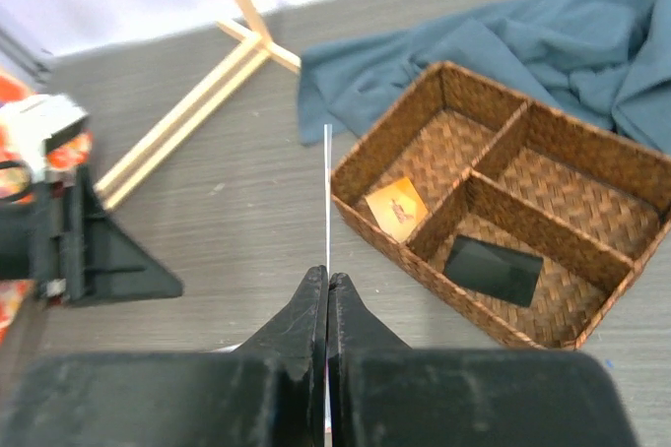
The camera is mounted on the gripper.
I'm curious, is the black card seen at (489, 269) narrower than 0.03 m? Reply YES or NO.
NO
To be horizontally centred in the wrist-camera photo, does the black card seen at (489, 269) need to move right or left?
Left
